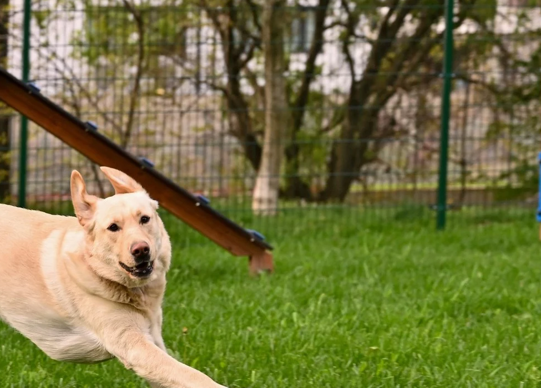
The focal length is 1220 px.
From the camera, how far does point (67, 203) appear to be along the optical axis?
10768 millimetres

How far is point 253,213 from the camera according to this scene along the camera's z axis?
1146 cm

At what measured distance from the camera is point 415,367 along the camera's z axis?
525 centimetres

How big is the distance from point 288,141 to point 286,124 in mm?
200

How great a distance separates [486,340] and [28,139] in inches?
229

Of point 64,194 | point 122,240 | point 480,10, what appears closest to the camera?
point 122,240

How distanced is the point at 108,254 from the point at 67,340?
0.41 metres

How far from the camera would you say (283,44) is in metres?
12.3

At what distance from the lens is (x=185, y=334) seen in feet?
20.0

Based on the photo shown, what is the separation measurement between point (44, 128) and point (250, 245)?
1609 millimetres

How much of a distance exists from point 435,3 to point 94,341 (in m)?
10.5

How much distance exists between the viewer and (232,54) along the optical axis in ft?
40.0

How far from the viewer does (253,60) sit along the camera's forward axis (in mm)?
12576

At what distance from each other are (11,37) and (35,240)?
687cm

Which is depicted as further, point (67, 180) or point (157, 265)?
point (67, 180)

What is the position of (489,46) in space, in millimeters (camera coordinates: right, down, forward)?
(2184, -1476, 12492)

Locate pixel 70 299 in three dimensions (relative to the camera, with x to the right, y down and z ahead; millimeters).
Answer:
(-753, 397, 4535)

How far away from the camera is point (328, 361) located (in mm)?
5405

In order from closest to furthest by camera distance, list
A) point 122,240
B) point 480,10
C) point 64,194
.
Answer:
1. point 122,240
2. point 64,194
3. point 480,10

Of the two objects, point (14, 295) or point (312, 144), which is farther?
point (312, 144)

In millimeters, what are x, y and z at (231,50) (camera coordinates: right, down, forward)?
(-388, -1421, 12153)

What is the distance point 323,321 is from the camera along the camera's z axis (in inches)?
250
